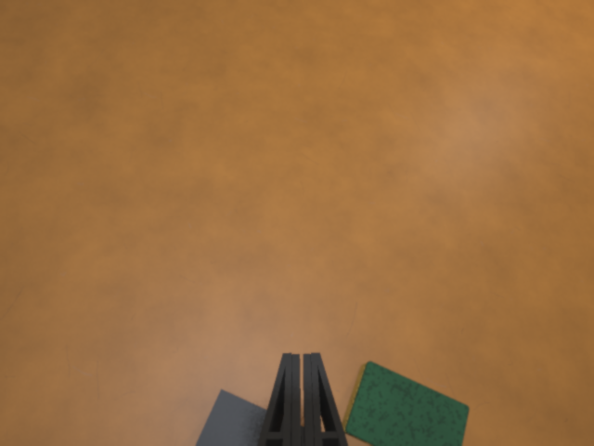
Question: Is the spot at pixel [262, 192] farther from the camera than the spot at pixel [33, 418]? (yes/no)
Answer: Yes.

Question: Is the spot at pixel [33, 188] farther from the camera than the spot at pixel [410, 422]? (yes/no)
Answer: Yes.

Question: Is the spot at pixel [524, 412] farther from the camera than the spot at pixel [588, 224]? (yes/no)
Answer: No.

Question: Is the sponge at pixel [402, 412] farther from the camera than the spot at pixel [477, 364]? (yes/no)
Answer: No.

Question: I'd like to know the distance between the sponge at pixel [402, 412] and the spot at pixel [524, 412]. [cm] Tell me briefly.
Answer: Close to 13.7 cm.

